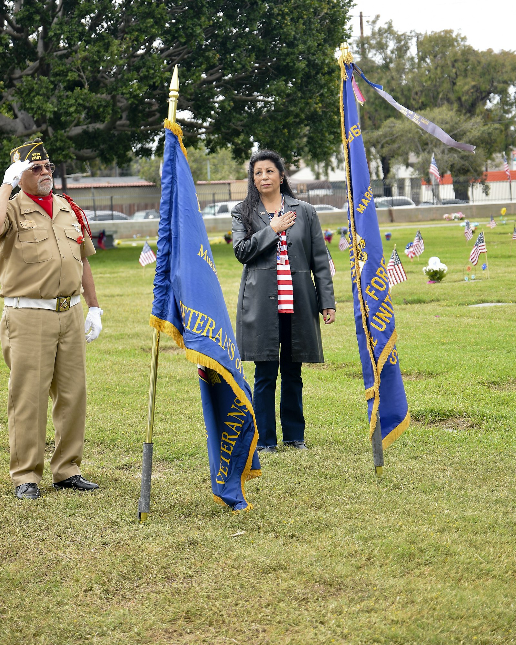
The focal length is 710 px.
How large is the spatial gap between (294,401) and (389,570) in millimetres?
2019

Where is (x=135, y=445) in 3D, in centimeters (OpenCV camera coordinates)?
(-94, 94, 545)

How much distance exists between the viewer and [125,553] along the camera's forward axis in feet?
11.7

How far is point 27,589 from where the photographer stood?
3.25 meters

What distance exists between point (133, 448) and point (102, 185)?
5512 centimetres

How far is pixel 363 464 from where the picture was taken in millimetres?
4758

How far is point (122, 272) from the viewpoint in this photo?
64.5 ft

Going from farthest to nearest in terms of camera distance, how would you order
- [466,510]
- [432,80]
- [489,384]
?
[432,80] > [489,384] > [466,510]

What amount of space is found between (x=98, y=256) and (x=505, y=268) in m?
15.0

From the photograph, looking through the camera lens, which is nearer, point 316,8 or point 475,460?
point 475,460

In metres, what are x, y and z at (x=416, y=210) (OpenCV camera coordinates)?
(9.15, -6.47, 40.84)

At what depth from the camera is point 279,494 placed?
14.0 feet

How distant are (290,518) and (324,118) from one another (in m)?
22.5

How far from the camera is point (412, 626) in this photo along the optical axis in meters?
2.81

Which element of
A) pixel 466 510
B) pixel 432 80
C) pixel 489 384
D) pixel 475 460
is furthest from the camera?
pixel 432 80

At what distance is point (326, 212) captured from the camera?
39.6 m

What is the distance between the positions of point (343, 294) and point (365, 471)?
9.01m

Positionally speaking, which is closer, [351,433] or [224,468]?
[224,468]

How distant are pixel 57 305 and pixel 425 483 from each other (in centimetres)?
253

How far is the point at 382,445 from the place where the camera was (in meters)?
4.57

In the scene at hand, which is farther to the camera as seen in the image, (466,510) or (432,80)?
(432,80)

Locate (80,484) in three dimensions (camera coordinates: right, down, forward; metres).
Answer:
(-1.14, 1.04, 4.53)

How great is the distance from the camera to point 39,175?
4387 millimetres
